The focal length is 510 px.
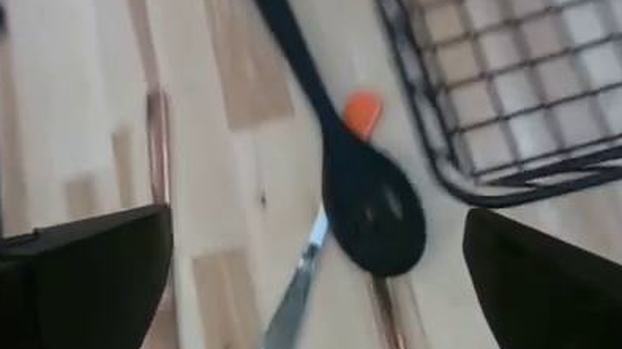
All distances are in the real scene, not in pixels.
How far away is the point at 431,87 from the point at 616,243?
5.29 inches

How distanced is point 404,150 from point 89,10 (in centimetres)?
26.1

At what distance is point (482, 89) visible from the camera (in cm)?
32.1

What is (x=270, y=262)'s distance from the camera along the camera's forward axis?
32.8 cm

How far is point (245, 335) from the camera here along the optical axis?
1.062 feet

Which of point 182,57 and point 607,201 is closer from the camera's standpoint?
point 607,201

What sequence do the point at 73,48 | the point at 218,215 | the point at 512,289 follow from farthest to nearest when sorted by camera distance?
the point at 73,48 > the point at 218,215 > the point at 512,289

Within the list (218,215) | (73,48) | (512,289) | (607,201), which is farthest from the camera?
(73,48)

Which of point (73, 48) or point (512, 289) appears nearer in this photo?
point (512, 289)

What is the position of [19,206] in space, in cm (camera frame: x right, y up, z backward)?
(-21.5, -2.4, -36.3)

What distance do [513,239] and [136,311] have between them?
66 mm

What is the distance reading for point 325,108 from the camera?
0.330 meters

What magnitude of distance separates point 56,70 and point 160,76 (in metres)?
0.089

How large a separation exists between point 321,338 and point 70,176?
209mm

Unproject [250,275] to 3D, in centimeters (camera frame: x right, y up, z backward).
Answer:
(-3.9, -6.4, -32.9)

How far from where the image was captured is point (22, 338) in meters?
0.057

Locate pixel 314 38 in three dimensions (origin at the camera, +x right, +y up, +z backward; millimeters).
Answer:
(2, 92, -344)

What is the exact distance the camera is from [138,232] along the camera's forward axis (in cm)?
8.7

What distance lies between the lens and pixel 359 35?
33.9 cm

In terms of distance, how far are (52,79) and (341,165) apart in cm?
23.3

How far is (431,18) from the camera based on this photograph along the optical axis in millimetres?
333

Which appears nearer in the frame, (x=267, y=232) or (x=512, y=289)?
(x=512, y=289)

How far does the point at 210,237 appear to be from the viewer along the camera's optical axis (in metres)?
0.336
